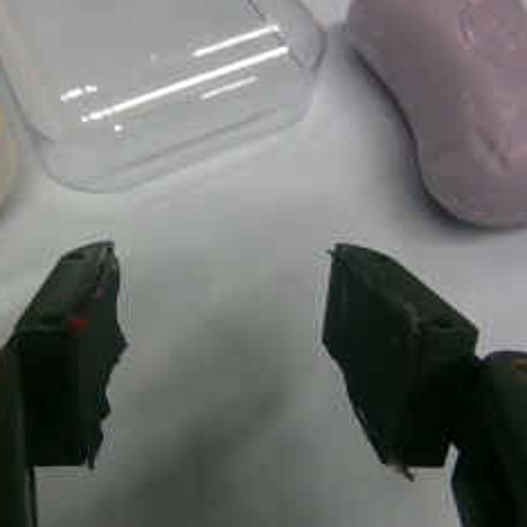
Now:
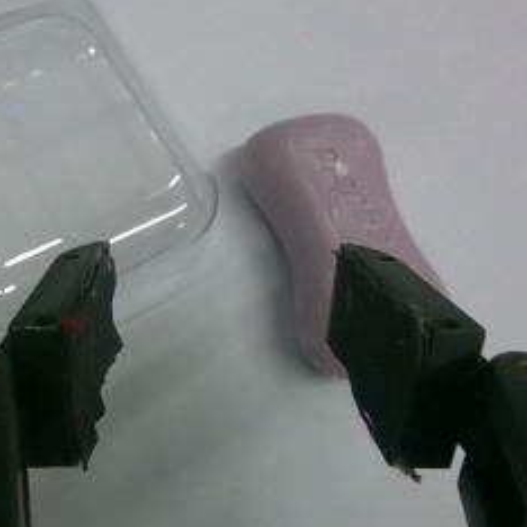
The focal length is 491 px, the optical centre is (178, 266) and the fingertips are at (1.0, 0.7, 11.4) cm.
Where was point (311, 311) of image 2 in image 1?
[444, 140]
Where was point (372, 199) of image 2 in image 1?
[513, 21]
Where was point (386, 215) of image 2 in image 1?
out of view
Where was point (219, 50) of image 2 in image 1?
out of view
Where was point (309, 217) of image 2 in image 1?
[438, 41]
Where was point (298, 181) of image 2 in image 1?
[424, 6]
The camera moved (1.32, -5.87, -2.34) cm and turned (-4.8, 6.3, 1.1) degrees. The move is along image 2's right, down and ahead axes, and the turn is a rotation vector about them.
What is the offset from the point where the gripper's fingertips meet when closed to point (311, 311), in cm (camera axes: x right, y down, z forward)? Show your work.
Same point in image 1: (444, 140)
Lens distortion: small
Corrected for the turn = (444, 140) rotated by (4.8, -6.3, -1.1) degrees = (381, 98)
Shift in y = 98 - 311 = -213 px
Pixels from centre = 98 - 266 = -168 px
Depth = (focal length * move down - pixels from centre * move ahead) / shift = (491 * (-5.87) - (-168) * (-2.34)) / (-213) = (-2882.17 - 393.12) / (-213) = -3275.29 / (-213) = 15.4 cm
Right of the camera = (x - centre x) * depth / focal length = (311 - 178) * 15.4 / 491 = 4.2 cm
Down from the camera = (y - centre y) * depth / focal length = (311 - 266) * 15.4 / 491 = 1.4 cm
Offset = (right, down, depth) - fingertips = (4.2, 1.4, 15.4) - (1.0, 0.7, 11.4) = (3.2, 0.7, 4.0) cm
Would closing now pinch that exact spot? no
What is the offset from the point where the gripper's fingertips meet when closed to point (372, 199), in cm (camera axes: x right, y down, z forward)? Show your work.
Same point in image 1: (513, 21)
Lens distortion: small
Corrected for the turn = (513, 21) rotated by (4.8, -6.3, -1.1) degrees = (447, -20)
Shift in y = -20 - 199 = -219 px
Pixels from centre = -20 - 266 = -286 px
Depth = (focal length * move down - pixels from centre * move ahead) / shift = (491 * (-5.87) - (-286) * (-2.34)) / (-219) = (-2882.17 - 669.24) / (-219) = -3551.41 / (-219) = 16.2 cm
Right of the camera = (x - centre x) * depth / focal length = (372 - 178) * 16.2 / 491 = 6.4 cm
Down from the camera = (y - centre y) * depth / focal length = (199 - 266) * 16.2 / 491 = -2.2 cm
Offset = (right, down, depth) - fingertips = (6.4, -2.2, 16.2) - (1.0, 0.7, 11.4) = (5.4, -2.9, 4.8) cm
Would closing now pinch that exact spot? no
